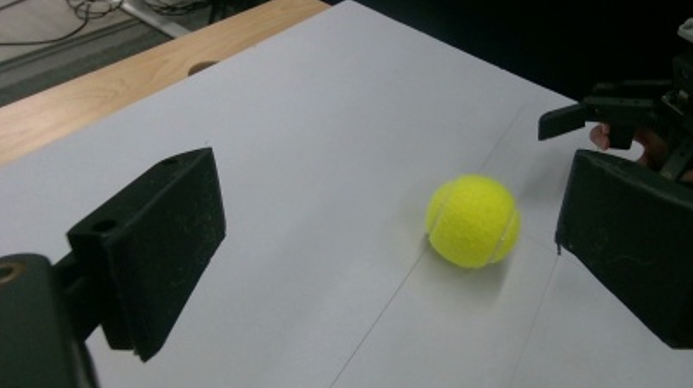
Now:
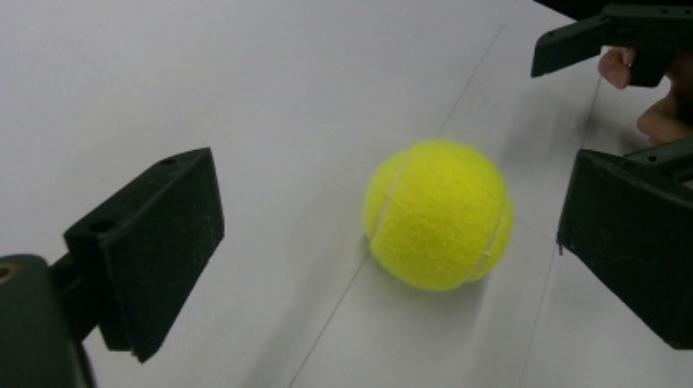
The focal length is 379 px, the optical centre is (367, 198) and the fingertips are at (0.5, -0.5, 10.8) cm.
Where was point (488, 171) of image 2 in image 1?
[504, 191]
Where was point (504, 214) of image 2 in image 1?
[512, 217]
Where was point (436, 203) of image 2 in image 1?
[471, 206]
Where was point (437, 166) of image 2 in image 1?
[472, 186]
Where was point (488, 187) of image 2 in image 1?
[502, 199]
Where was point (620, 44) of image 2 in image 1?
[598, 121]
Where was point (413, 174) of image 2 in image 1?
[457, 191]
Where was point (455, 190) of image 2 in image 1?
[482, 199]
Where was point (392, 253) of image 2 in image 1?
[444, 237]
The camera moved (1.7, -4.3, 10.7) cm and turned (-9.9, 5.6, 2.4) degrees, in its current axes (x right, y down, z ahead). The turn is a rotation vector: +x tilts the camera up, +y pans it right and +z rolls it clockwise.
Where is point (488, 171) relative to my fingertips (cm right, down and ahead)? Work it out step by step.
Same point in image 1: (504, 191)
Lens distortion: small
With the camera's turn undone = (504, 191) rotated by (9.9, -5.6, -2.4) degrees = (464, 121)
Shift in y = 121 - 171 = -50 px
Pixels from centre = 121 - 198 = -77 px
Depth = (focal length * move down - pixels from centre * move ahead) / shift = (379 * (-4.3) - (-77) * 10.7) / (-50) = (-1629.7 - (-823.9)) / (-50) = -805.8 / (-50) = 16.1 cm
Right of the camera = (x - centre x) * depth / focal length = (488 - 367) * 16.1 / 379 = 5.1 cm
Down from the camera = (y - centre y) * depth / focal length = (171 - 198) * 16.1 / 379 = -1.1 cm
Offset = (right, down, depth) - fingertips = (5.1, -1.1, 16.1) - (0.5, -0.5, 10.8) = (4.6, -0.6, 5.3) cm
Would the fingertips close on that exact spot? no
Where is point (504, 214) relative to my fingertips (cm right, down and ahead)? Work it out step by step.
Same point in image 1: (512, 217)
Lens distortion: small
With the camera's turn undone = (512, 217) rotated by (9.9, -5.6, -2.4) degrees = (471, 146)
Shift in y = 146 - 214 = -68 px
Pixels from centre = 146 - 198 = -52 px
Depth = (focal length * move down - pixels from centre * move ahead) / shift = (379 * (-4.3) - (-52) * 10.7) / (-68) = (-1629.7 - (-556.4)) / (-68) = -1073.3 / (-68) = 15.8 cm
Right of the camera = (x - centre x) * depth / focal length = (504 - 367) * 15.8 / 379 = 5.7 cm
Down from the camera = (y - centre y) * depth / focal length = (214 - 198) * 15.8 / 379 = 0.7 cm
Offset = (right, down, depth) - fingertips = (5.7, 0.7, 15.8) - (0.5, -0.5, 10.8) = (5.2, 1.2, 5.0) cm
Would the fingertips close on that exact spot? no
